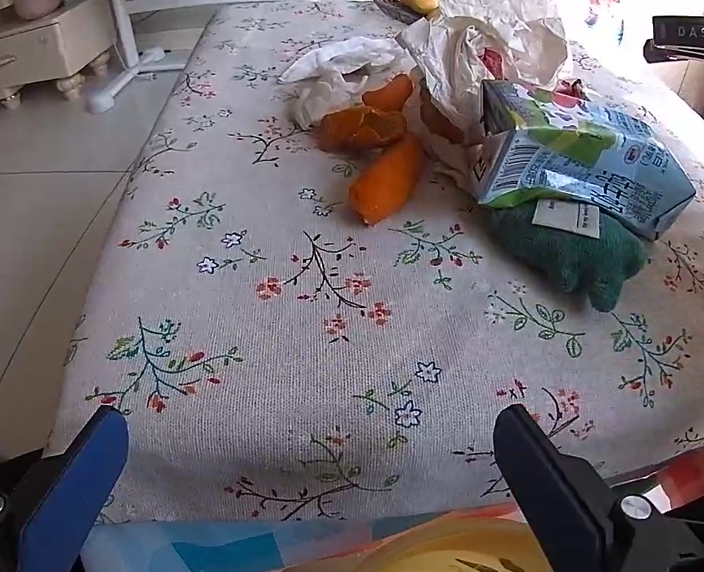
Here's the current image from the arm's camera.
Input: Q: distance between the surface at [195, 282] and the surface at [485, 386] in centimeters?
Output: Approximately 12.0 cm.
Input: Find a crumpled white bag and give the pixel.
Output: [488, 46]
Input: distance from camera to the surface at [161, 397] in centimeters?
Output: Approximately 14.4 cm.
Input: Point to a white tissue.
Output: [333, 72]
